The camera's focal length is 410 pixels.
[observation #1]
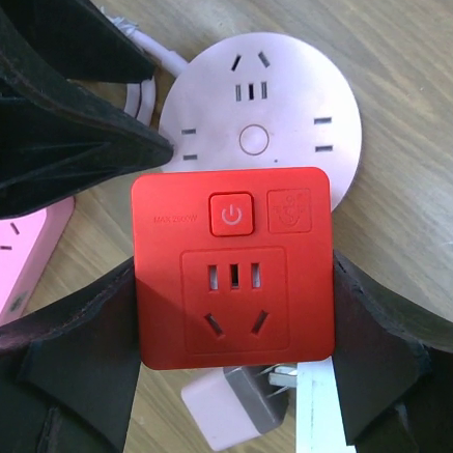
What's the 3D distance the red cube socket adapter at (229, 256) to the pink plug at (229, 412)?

About 129 mm.

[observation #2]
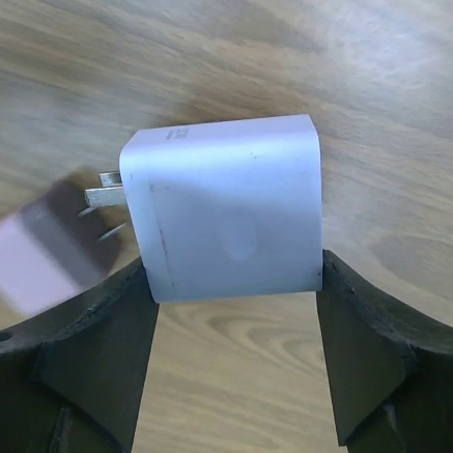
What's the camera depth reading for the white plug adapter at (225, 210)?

About 118 mm.

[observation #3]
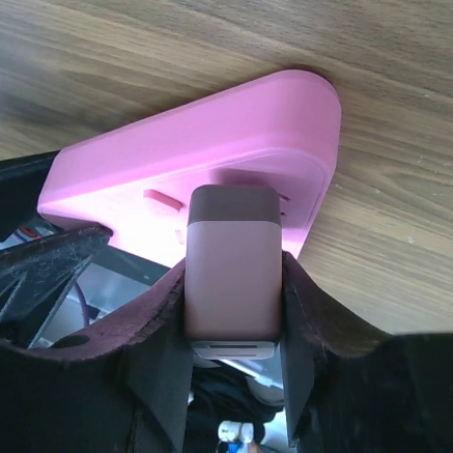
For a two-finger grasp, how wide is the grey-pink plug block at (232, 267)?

About 26 mm.

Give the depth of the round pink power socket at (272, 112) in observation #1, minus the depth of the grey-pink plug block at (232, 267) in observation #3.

80 mm.

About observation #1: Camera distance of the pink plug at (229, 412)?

About 211 mm.

